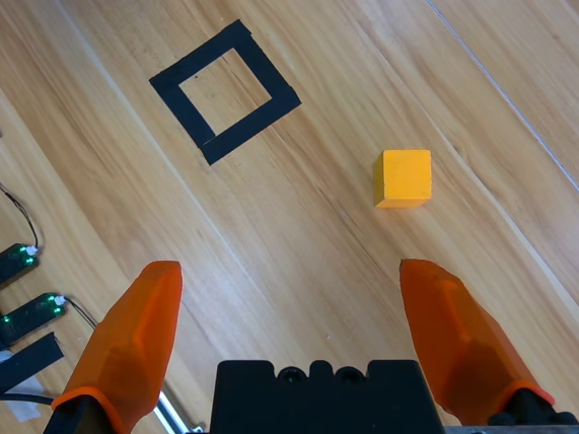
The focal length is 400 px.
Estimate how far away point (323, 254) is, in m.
0.353
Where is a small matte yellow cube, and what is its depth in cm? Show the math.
Pixel: (401, 171)
Opposite edges: (373, 178), (431, 178)
Size in the image = 431 − 373 = 58 px
Real size ≈ 4.6 cm
Depth = focal length × real size ÷ size in the image = 400 × 4.6 ÷ 58 = 31.7 cm
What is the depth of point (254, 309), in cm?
35.1
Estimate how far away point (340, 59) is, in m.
0.367
